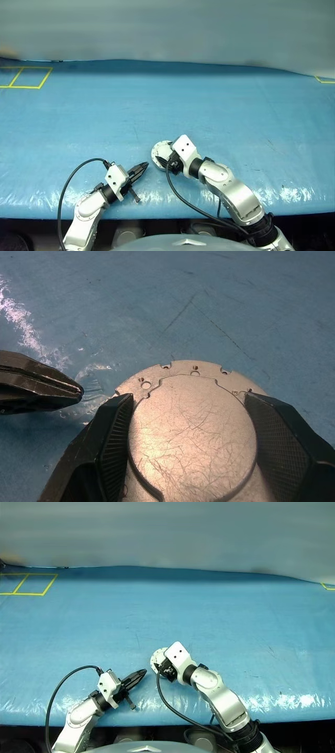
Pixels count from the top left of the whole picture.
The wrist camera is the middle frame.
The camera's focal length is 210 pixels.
Say the depth of the lid located at column 193, row 423. Report lengths in cm. No need to be exact.
About 9 centimeters
what depth is point column 88, row 287 at
Report lengths in cm. No need to be exact.
About 23 centimeters
For this image, determine the depth of point column 45, row 379. Report lengths in cm. No need to be exact.
About 11 centimeters
What's the 3D distance point column 55, row 289 to point column 142, row 479? Report lengths in cm. No need to be exact.
About 23 centimeters
